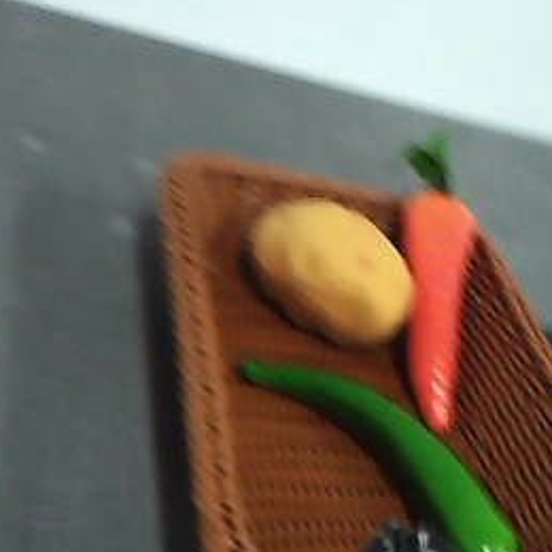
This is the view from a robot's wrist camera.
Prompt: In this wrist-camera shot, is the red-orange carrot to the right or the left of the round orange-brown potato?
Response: Right

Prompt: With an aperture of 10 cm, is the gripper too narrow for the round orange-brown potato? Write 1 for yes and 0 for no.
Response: 0

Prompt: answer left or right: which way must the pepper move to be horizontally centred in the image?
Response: Left

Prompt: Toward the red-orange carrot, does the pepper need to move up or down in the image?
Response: Up

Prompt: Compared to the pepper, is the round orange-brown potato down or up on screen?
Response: Up

